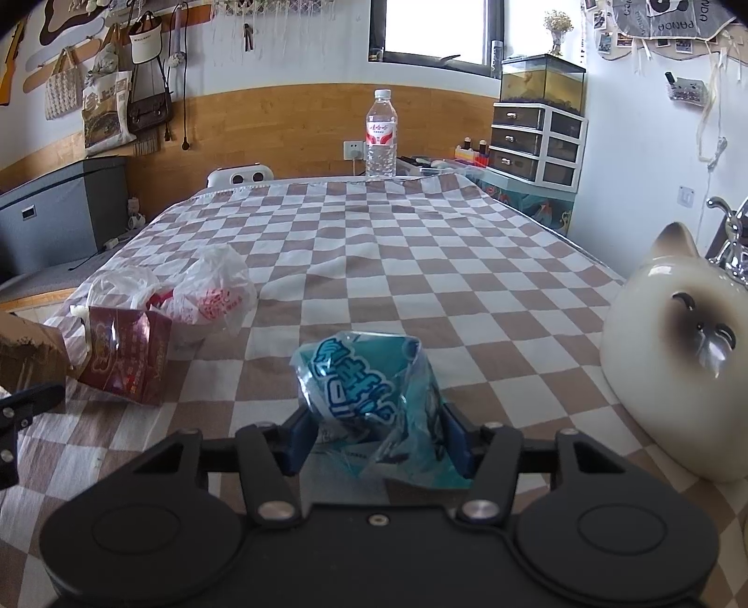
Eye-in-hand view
How much is the width of the blue-and-white plastic wrapper in centimetres? Answer: Around 4.7cm
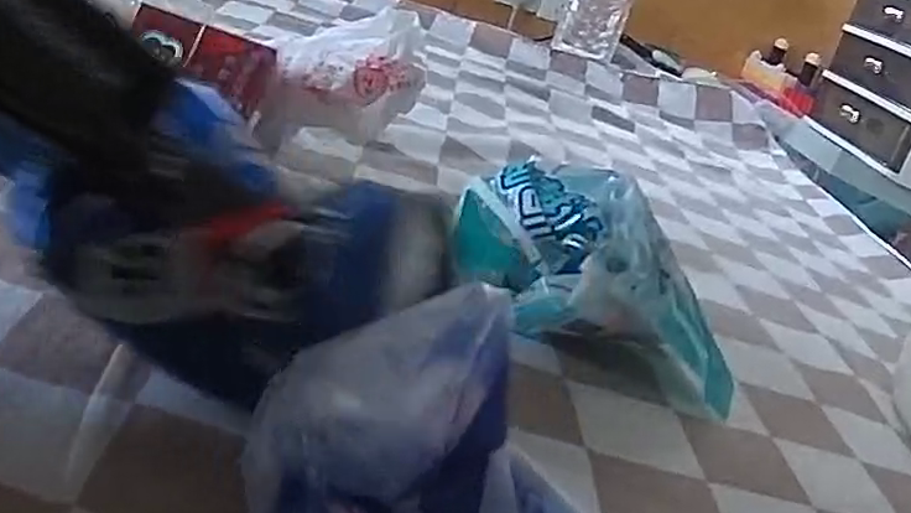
How much is the width of the white plastic bag @ 353,78 in centimetres? Answer: Around 5.8cm
